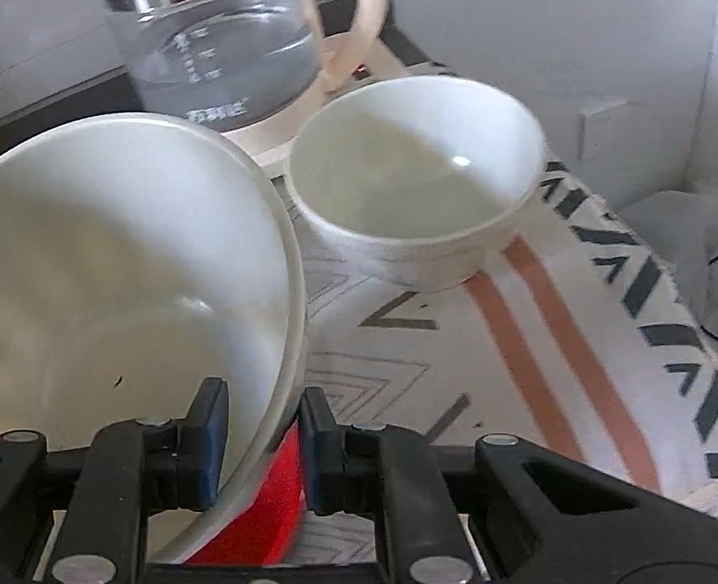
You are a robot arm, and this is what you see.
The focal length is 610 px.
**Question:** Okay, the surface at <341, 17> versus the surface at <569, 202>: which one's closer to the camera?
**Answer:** The closer one is the surface at <569, 202>.

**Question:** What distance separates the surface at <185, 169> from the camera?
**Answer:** The depth is 17.1 centimetres.

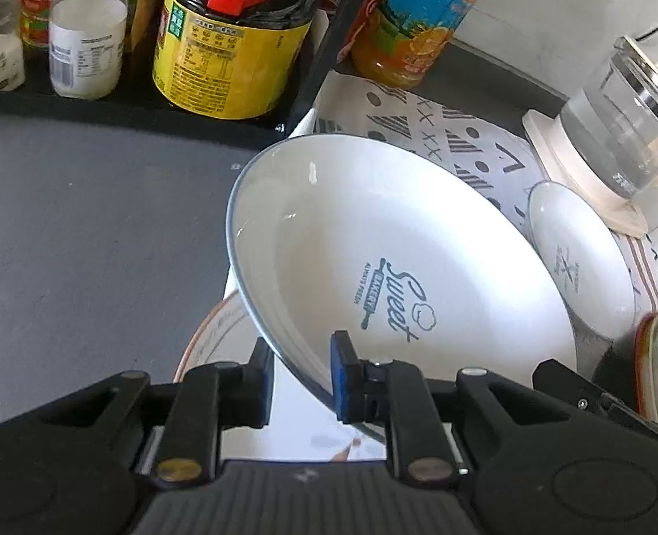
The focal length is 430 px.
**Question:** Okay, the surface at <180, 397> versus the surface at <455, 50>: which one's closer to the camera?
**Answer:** The closer one is the surface at <180, 397>.

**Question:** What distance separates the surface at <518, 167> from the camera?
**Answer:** The depth is 45.0 centimetres.

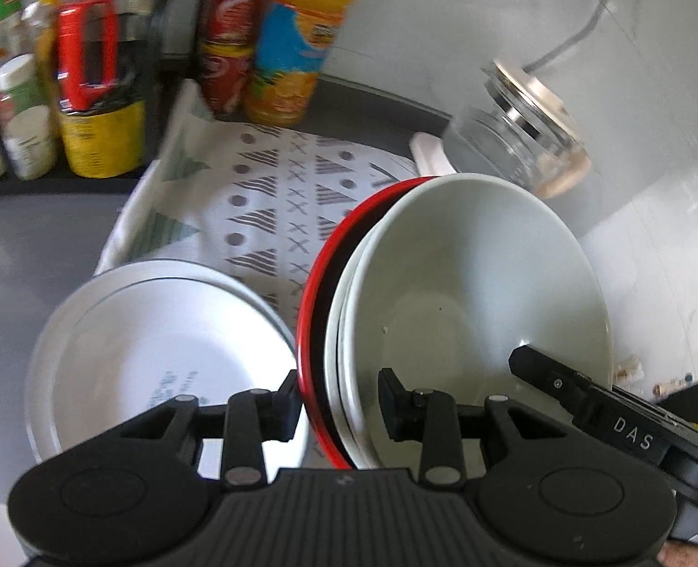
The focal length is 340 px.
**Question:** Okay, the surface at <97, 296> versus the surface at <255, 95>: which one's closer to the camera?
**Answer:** The closer one is the surface at <97, 296>.

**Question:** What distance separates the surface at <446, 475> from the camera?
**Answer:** The depth is 5.9 centimetres.

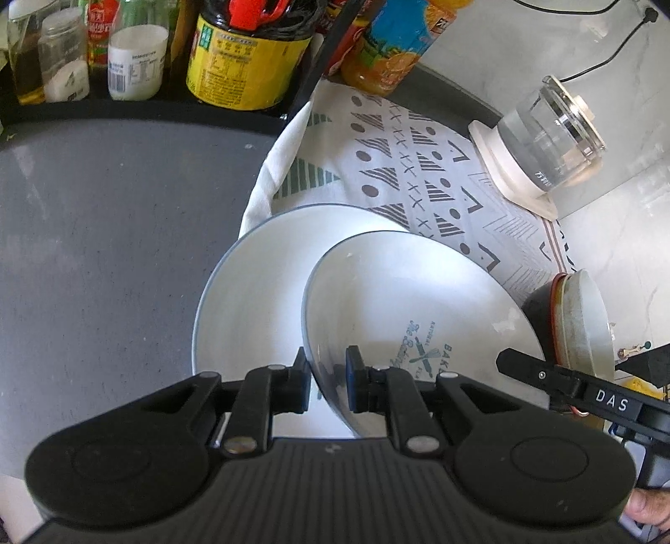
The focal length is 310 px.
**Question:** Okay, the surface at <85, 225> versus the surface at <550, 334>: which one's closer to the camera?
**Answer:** The closer one is the surface at <85, 225>.

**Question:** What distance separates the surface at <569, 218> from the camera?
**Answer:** The depth is 96.4 centimetres.

